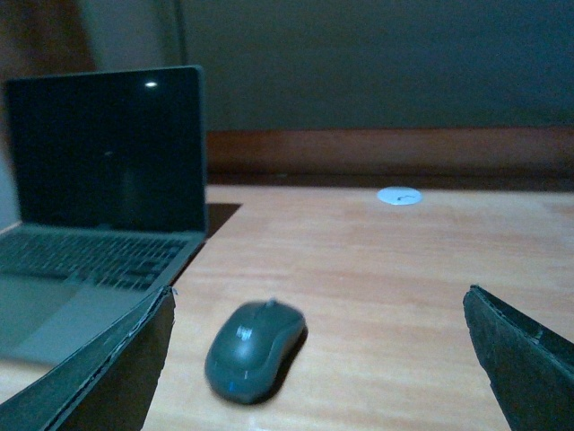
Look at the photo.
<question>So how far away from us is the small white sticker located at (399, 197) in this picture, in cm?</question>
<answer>54.9</answer>
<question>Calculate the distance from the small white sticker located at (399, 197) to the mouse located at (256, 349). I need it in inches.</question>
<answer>15.0</answer>
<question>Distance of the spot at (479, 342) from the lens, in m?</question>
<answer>0.093</answer>
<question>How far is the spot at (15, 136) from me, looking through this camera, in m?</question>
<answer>0.509</answer>
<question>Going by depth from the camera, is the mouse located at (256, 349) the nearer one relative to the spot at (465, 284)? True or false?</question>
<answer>true</answer>
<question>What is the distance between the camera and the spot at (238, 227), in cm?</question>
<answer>49.3</answer>
